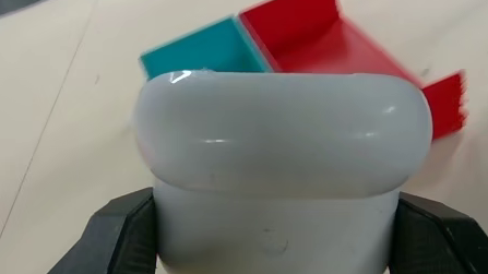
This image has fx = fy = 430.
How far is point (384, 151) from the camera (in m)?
0.076
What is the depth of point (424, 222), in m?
0.080
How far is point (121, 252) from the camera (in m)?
0.072
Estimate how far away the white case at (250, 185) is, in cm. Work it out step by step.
True span ≈ 4.9 cm
Opposite edges: (153, 184), (398, 189)
Span in the image = √((398 - 153)² + (189 - 184)²) = 245 px
Distance from the camera = focal length · true span / span in the image = 430 · 4.9 / 245 = 8.6 cm
